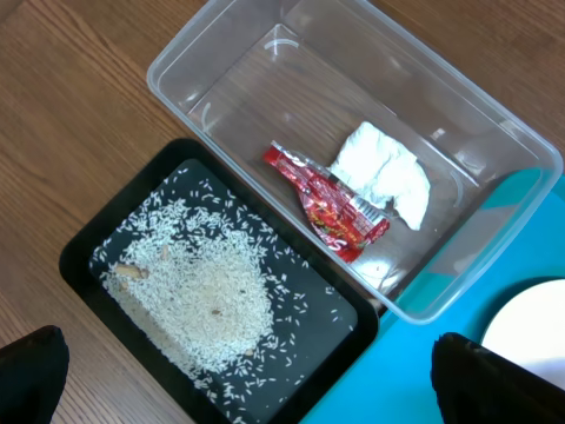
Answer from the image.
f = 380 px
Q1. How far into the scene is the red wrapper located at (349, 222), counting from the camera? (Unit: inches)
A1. 14.3 inches

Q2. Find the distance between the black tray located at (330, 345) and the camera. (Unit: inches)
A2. 15.1 inches

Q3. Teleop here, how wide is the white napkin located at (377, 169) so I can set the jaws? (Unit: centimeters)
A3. 6.2 centimeters

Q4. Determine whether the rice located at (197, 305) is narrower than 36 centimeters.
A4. yes

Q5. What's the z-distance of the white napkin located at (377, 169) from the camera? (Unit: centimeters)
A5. 37.1 centimeters

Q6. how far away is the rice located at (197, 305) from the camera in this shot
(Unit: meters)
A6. 0.396 meters

